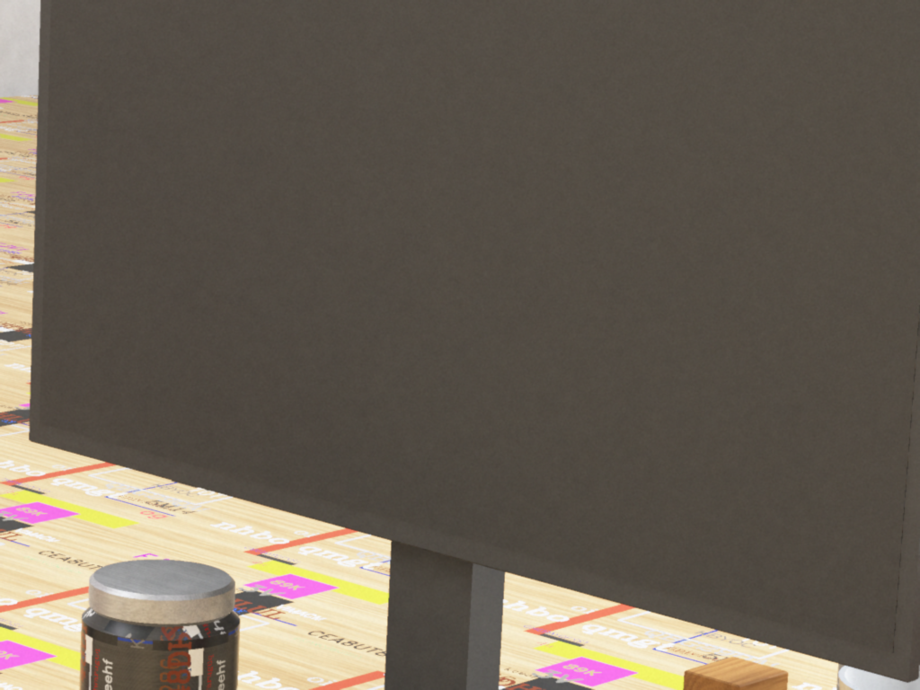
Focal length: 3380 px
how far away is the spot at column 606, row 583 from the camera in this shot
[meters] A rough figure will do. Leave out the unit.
1.6
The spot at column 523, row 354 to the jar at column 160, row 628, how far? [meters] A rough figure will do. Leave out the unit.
0.2
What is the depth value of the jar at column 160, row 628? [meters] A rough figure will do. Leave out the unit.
1.5
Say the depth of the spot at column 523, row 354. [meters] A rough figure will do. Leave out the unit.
1.6
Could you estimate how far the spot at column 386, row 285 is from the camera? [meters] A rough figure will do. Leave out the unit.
1.7
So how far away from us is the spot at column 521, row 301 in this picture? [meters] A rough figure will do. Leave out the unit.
1.6
